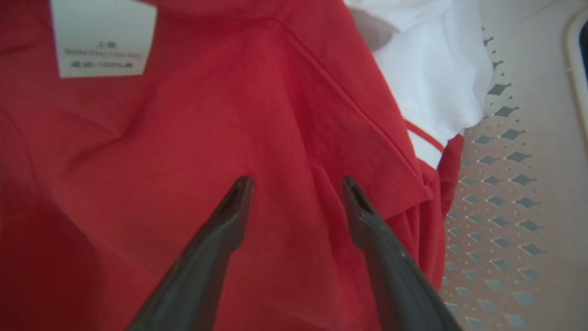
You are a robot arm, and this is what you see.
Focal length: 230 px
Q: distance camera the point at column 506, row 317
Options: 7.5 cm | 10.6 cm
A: 10.6 cm
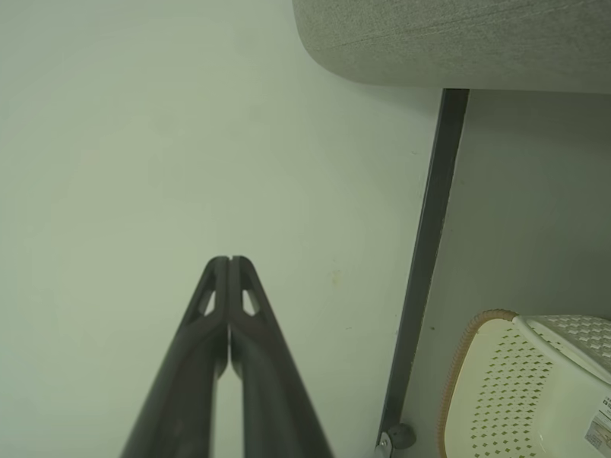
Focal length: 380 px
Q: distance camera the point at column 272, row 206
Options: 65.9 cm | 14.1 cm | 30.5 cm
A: 65.9 cm
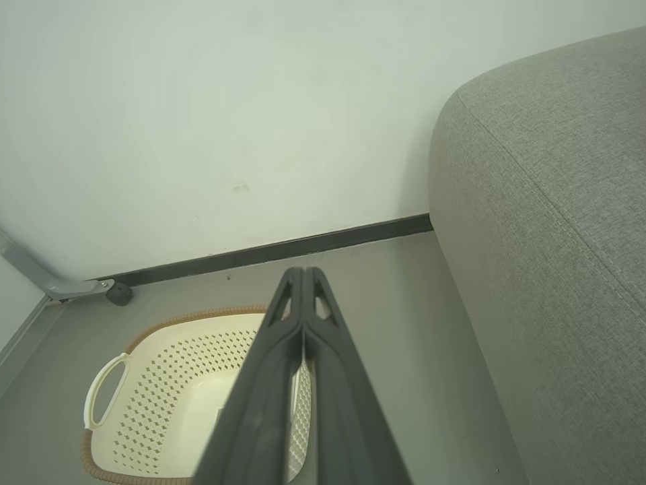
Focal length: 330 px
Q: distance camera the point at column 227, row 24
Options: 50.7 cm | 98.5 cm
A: 50.7 cm
